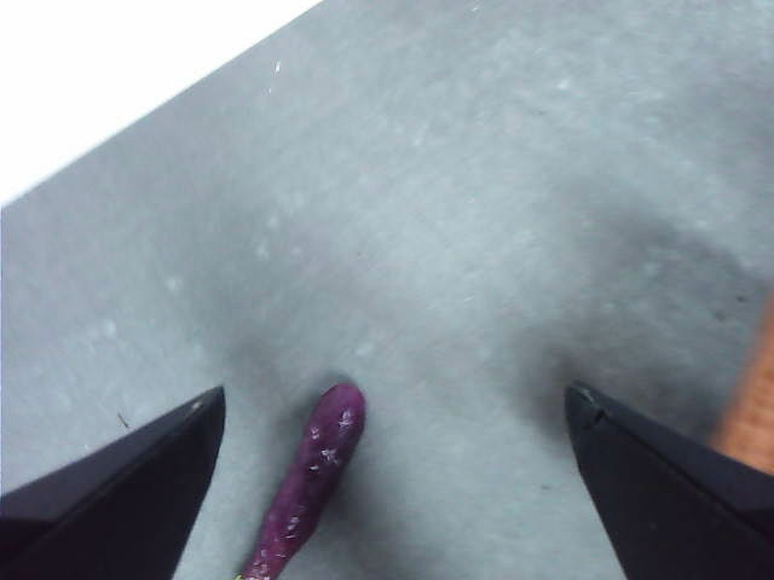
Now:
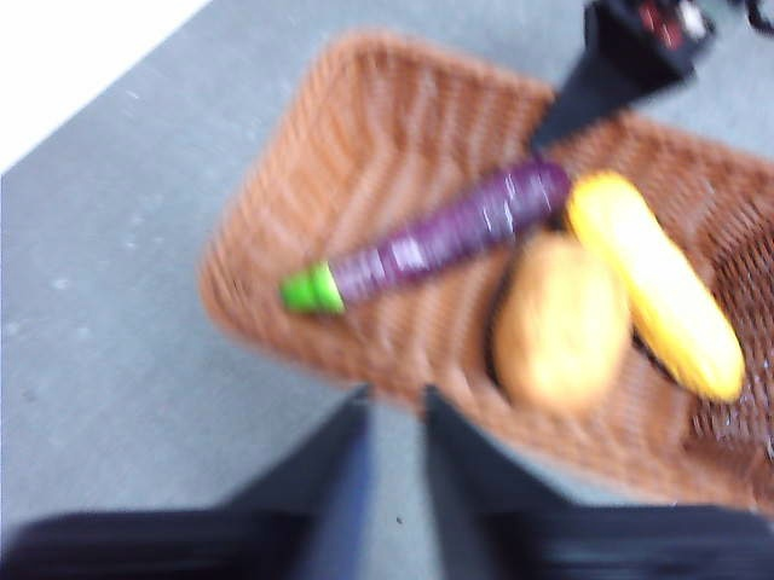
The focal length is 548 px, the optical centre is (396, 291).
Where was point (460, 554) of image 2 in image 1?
on the gripper
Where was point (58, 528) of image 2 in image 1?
on the gripper
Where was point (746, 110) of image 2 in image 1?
out of view
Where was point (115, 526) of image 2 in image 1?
on the gripper
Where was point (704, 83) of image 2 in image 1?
out of view
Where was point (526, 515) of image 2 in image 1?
on the gripper
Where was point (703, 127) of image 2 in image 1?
out of view
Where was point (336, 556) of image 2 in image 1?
on the gripper
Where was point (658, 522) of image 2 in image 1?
on the gripper
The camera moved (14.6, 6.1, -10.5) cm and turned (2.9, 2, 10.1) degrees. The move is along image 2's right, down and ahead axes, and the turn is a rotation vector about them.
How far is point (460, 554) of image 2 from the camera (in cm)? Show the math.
In image 1: it moves with the camera, so can't triangulate
Estimated depth: about 9.3 cm
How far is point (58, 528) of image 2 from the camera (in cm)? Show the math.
In image 1: it moves with the camera, so can't triangulate
Estimated depth: about 5.5 cm
